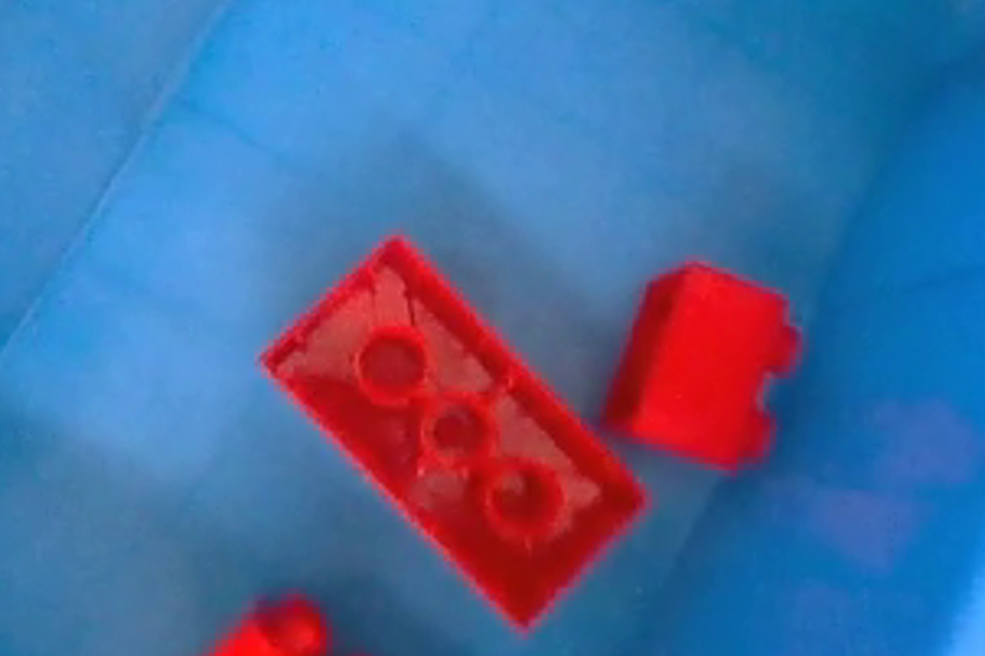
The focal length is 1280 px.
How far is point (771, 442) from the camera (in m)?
0.231
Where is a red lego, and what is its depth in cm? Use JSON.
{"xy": [497, 471], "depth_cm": 21.8}
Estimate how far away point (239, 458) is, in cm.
23.1
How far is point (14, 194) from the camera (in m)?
0.188
